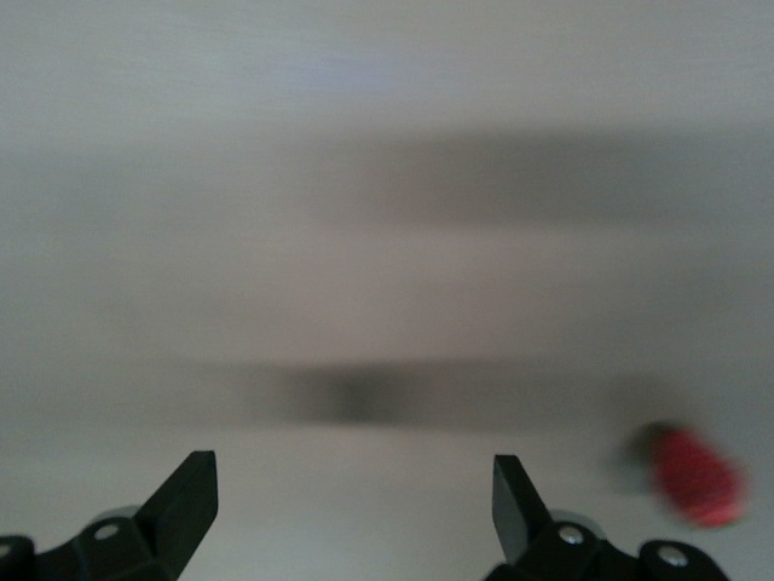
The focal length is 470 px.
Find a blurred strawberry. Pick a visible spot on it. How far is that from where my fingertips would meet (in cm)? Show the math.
Where the fingertips would meet: at (359, 462), depth ≈ 16.4 cm
Blurred strawberry: at (697, 477), depth ≈ 17.8 cm
Forward = object depth − fingertip depth = 17.8 − 16.4 = 1.4 cm
Right of the fingertips ≈ 12.9 cm
Down from the fingertips ≈ 1.1 cm
Straight-line distance = √(forward² + right² + down²) = √(1.4² + 12.9² + 1.1²) = 13.0 cm
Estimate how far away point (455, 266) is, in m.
0.175
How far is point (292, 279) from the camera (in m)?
0.181
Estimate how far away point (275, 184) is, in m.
0.168
